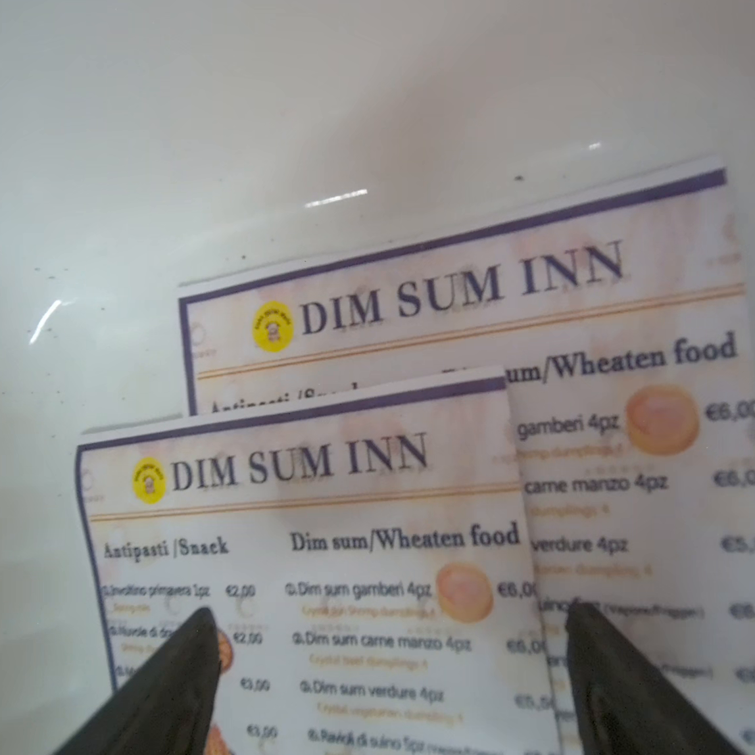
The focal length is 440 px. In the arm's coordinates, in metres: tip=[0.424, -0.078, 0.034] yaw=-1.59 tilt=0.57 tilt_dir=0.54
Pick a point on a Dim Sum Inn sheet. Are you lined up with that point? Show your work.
Dim Sum Inn sheet: pixel (328, 516)
Spot straight below the gripper: (421, 598)
Offset right in the picture: about -0.025 m
Offset up in the picture: about 0.018 m
Picture right, in the arm's axes = (cos(yaw), sin(yaw)) = (cos(-1.59), sin(-1.59)) = (-0.019, -1.000)
Picture up, in the arm's axes = (-sin(yaw), cos(yaw)) = (1.000, -0.019)
Move = offset right * picture right + offset up * picture up = -0.025 * (-0.019, -1.000) + 0.018 * (1.000, -0.019) = (0.018, 0.025) m
Goal = tip + move = (0.424, -0.078) + (0.018, 0.025) = (0.442, -0.053) m
Length of the move = sqrt(0.018^2 + 0.025^2) = 0.031 m
Lined up (within 0.02 m)? 0.031 >= 0.02, so no
